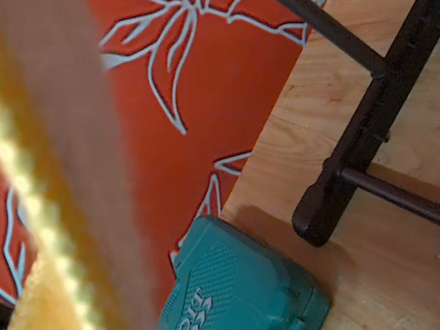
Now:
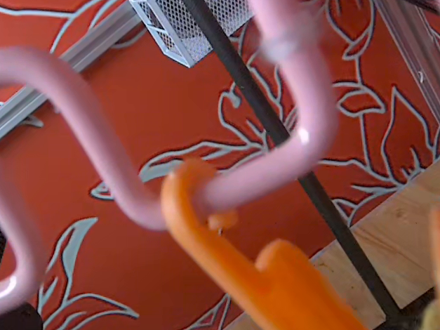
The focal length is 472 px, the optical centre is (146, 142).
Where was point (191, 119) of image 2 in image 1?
[96, 6]
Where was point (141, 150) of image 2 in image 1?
hidden
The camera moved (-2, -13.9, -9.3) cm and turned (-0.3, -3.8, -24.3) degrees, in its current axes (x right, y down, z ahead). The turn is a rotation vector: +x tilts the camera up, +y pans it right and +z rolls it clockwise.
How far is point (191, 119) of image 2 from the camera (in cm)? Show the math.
Match in image 1: (96, 6)
Lens distortion: small, but non-square pixels can throw off triangulation
Depth ~ 68.5 cm
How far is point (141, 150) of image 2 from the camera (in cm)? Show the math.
Match in image 1: hidden, so can't triangulate
Depth ~ 68.4 cm
